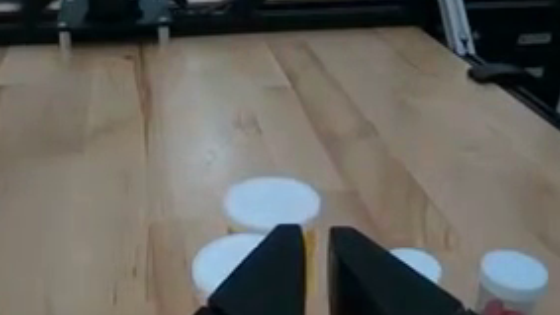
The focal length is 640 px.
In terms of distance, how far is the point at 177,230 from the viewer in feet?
1.27

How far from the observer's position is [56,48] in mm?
671

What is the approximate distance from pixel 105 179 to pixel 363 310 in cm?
37.8

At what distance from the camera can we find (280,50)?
26.66 inches

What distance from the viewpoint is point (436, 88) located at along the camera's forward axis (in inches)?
23.40

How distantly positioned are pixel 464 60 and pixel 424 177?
0.26 meters

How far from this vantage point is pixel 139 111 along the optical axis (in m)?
0.53

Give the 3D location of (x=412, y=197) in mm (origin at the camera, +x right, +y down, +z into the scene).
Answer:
(87, 26, 426)

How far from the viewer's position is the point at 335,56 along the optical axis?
661mm

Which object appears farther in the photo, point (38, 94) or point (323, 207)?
point (38, 94)

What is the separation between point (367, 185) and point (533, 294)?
18.8 centimetres

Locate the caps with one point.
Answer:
(274, 203)

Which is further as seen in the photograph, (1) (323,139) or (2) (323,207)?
(1) (323,139)

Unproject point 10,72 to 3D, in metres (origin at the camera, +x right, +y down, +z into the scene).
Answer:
(-0.260, -0.082, 0.610)

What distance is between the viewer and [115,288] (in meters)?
0.34

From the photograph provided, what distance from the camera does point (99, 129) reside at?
0.51 m

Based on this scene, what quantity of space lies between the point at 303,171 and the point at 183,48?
0.928ft

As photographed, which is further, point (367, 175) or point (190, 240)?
point (367, 175)
